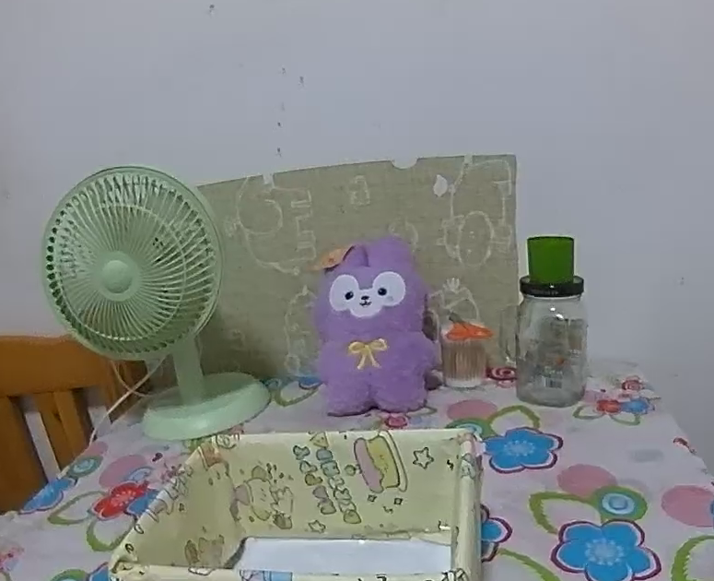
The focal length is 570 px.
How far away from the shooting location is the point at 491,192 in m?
0.702

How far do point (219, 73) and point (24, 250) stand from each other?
422mm

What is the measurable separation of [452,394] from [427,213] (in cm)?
23.2

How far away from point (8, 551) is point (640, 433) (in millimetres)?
647

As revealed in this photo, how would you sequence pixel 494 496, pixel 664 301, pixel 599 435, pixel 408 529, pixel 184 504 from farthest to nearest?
pixel 664 301
pixel 599 435
pixel 494 496
pixel 408 529
pixel 184 504

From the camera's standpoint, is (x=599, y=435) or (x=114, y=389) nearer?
(x=599, y=435)

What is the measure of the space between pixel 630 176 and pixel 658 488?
1.369 ft

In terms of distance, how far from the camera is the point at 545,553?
1.161 ft

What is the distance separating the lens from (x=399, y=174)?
2.355 feet

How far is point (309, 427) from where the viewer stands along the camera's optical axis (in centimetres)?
62.5

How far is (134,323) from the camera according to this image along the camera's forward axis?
57.4 centimetres

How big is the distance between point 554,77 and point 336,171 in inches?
11.77

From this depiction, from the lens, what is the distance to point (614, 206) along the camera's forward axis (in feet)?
2.209

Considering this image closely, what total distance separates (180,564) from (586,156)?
63.4cm

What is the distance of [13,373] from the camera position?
84.7cm

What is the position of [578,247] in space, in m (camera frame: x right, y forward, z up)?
(0.279, 0.694, 0.063)

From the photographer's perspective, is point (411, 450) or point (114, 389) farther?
point (114, 389)

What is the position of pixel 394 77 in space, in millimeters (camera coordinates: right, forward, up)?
(38, 690, 275)

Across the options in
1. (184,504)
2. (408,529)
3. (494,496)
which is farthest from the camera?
(494,496)

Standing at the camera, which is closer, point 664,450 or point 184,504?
point 184,504

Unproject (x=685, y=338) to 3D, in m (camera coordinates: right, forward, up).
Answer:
(0.447, 0.685, -0.049)

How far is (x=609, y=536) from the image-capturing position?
1.181ft

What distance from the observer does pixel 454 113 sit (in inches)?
27.09
